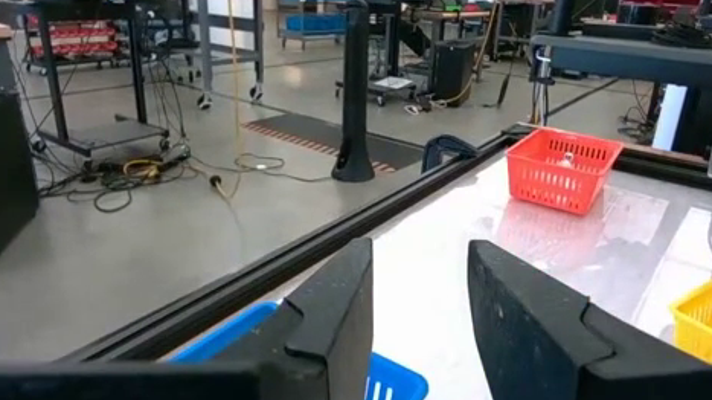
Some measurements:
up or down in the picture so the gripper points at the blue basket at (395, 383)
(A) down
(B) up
(A) down
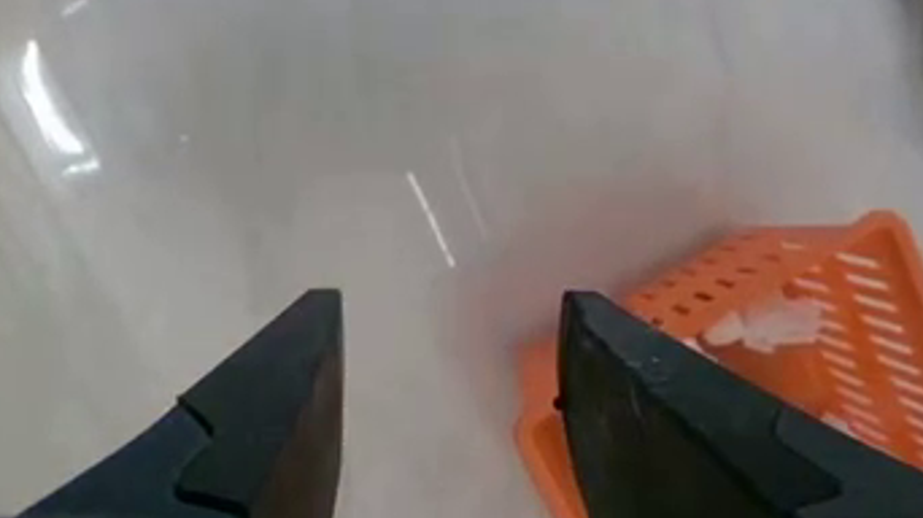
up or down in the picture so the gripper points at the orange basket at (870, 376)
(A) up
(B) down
(B) down
